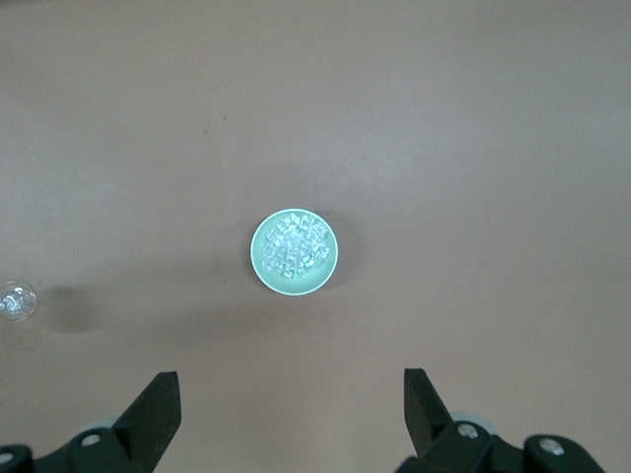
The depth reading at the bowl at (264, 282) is 59.4 cm.
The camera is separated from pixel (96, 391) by 66.5 cm.
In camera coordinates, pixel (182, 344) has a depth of 65.6 cm.
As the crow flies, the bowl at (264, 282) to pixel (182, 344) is 19.9 cm.
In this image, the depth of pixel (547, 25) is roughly 60.3 cm.
